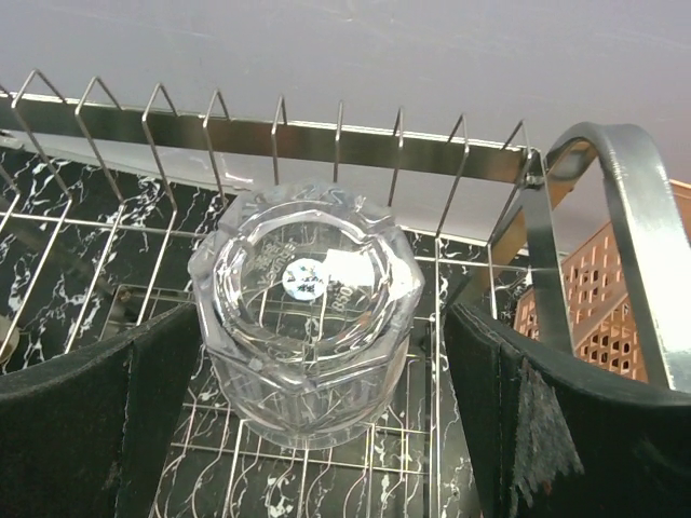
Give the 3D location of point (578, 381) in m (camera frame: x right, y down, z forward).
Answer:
(0.042, 0.022, 0.077)

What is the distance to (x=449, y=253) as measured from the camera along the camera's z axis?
61.1 cm

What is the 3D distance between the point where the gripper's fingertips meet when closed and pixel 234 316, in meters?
0.030

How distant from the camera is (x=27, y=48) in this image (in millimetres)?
506

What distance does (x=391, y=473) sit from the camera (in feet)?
1.578

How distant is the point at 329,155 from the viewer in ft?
0.788

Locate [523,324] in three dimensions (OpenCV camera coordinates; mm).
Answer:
(229, 79, 547)

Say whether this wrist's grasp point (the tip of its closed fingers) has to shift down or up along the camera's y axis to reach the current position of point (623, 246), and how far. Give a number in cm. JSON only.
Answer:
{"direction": "up", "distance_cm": 2.3}

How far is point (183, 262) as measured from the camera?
58.2 cm

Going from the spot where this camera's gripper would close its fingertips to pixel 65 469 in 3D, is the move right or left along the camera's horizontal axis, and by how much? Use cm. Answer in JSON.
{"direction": "left", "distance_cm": 4.1}

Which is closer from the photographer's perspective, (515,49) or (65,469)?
(65,469)

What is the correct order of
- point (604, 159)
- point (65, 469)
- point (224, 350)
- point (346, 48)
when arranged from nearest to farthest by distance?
point (65, 469)
point (224, 350)
point (604, 159)
point (346, 48)

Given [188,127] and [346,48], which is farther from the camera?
[346,48]

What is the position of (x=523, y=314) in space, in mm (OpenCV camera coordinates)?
(232, 68, 555)

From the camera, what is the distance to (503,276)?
599 mm

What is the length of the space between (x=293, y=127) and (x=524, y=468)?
7.49 inches

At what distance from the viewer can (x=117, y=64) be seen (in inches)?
19.68

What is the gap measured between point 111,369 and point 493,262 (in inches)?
10.65

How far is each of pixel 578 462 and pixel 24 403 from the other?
8.8cm

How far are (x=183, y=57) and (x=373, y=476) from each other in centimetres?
51.9

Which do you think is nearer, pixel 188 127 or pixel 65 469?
pixel 65 469

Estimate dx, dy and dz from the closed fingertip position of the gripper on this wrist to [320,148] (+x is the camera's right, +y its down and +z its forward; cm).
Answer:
(-0.6, -8.0, 8.6)

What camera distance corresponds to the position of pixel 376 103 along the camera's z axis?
1.539ft

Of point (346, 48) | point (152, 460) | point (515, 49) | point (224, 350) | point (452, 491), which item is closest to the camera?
point (152, 460)

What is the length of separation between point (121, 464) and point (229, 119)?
0.588 ft

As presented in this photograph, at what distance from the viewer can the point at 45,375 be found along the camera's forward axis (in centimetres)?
8.1

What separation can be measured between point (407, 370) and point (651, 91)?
1.264 feet
